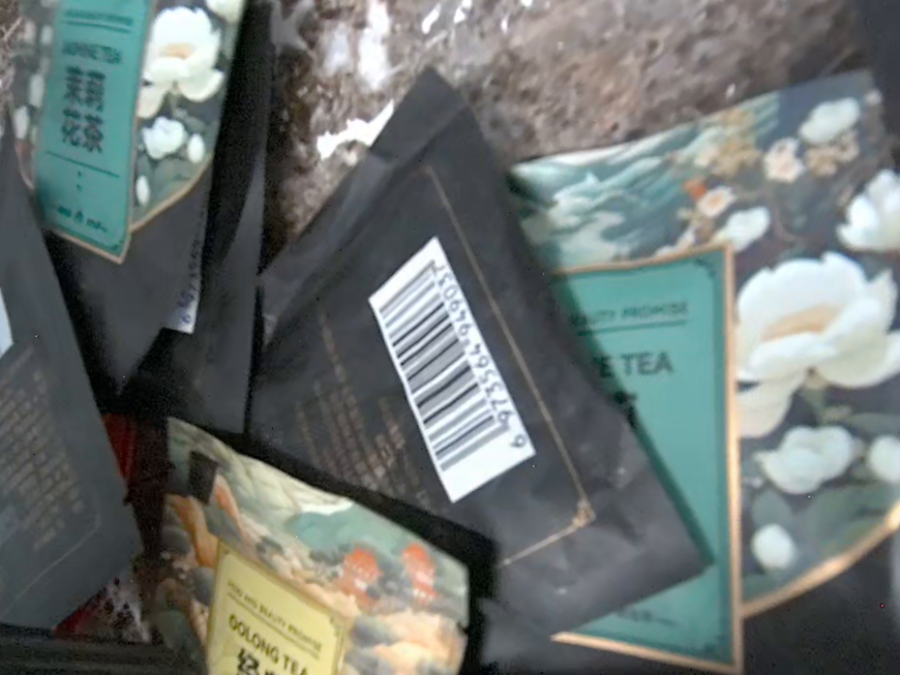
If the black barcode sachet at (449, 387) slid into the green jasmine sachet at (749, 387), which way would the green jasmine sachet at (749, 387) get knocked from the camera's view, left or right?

Right

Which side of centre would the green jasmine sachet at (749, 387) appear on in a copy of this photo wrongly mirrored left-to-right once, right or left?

Left

